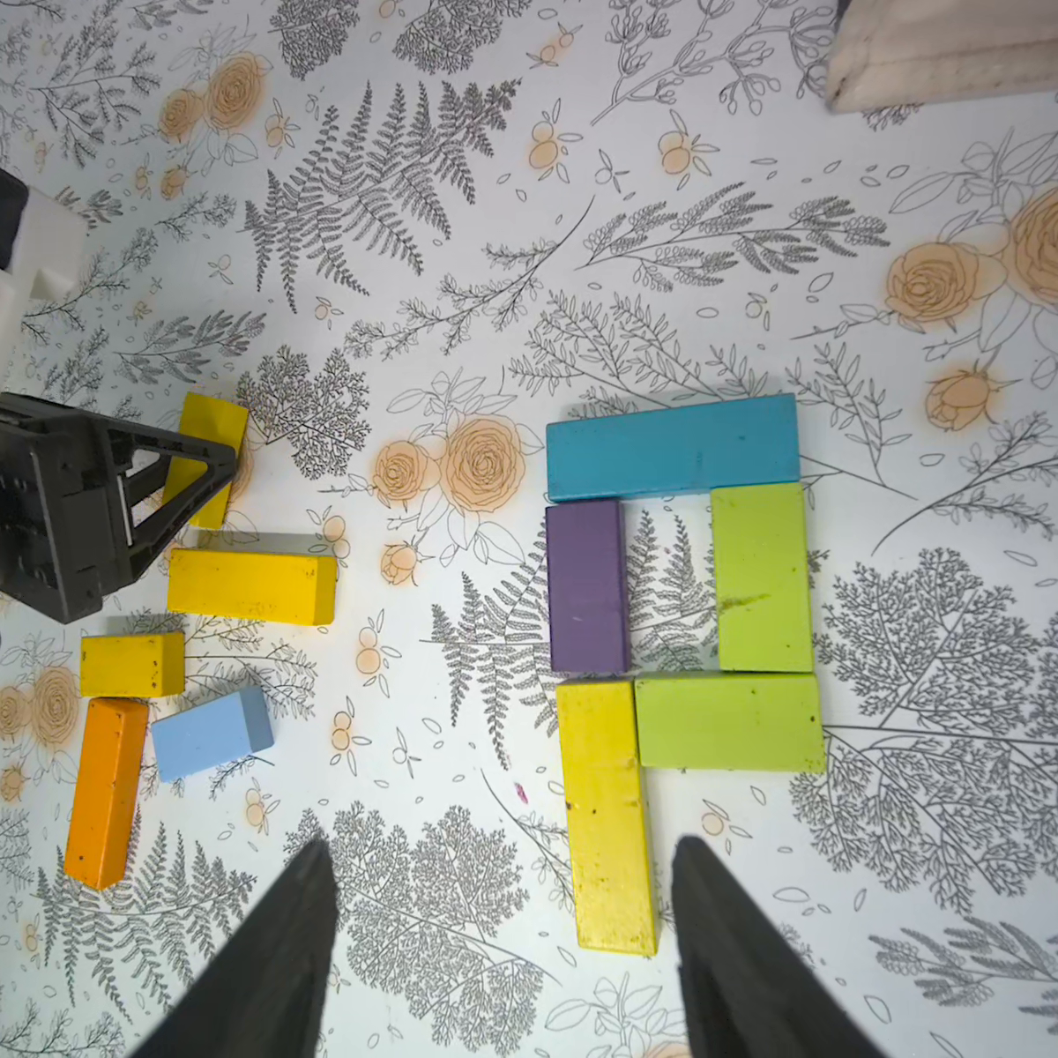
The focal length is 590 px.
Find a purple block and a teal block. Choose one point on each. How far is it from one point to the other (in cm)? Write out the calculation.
Purple block: at (586, 587), depth ≈ 22.7 cm
Teal block: at (670, 448), depth ≈ 21.9 cm
Difference in the image plane ≈ 5.7 cm
Depth difference = 22.7 - 21.9 = 0.8 cm
Total distance = sqrt(difference in the image plane^2 + depth difference^2) = sqrt(5.7^2 + 0.8^2) = 5.8 cm
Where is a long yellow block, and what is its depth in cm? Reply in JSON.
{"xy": [607, 816], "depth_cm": 21.9}
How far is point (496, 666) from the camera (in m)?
0.253
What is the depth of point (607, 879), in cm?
21.7
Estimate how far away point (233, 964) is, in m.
0.068
